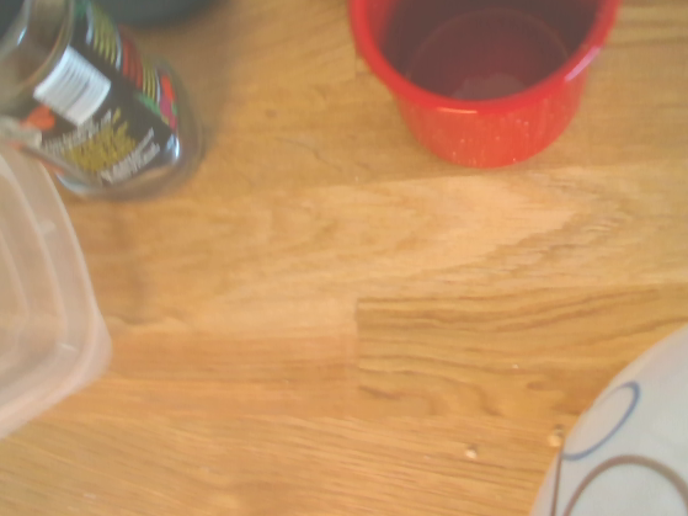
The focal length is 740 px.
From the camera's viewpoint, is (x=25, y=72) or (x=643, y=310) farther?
(x=643, y=310)

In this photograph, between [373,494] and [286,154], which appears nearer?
[373,494]

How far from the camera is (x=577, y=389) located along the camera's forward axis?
298mm

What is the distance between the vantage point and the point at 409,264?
322 millimetres

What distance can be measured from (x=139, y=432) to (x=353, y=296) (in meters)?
0.111

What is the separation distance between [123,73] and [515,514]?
0.226 metres

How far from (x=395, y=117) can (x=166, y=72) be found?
0.103 meters

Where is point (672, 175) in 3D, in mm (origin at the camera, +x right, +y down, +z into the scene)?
(134, -34, 308)

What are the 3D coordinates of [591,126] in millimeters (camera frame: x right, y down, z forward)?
(105, -56, 319)

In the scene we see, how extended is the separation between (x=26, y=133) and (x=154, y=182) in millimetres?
73

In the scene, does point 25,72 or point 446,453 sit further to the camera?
point 446,453

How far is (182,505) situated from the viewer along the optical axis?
1.042 ft

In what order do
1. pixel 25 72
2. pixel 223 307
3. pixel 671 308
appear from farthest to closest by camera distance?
pixel 223 307, pixel 671 308, pixel 25 72

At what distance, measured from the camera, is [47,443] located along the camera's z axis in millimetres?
335

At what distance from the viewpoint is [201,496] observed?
1.040 feet

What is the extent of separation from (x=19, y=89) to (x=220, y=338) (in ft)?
0.446

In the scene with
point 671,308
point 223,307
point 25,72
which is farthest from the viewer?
point 223,307

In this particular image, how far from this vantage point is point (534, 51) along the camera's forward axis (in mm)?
330

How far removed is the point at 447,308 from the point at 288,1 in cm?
16.9

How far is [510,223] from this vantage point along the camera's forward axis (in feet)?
1.041

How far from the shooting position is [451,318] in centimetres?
31.4

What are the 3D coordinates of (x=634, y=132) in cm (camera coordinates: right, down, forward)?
(12.2, -5.3, 31.5)

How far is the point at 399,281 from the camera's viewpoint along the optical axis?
32.1cm
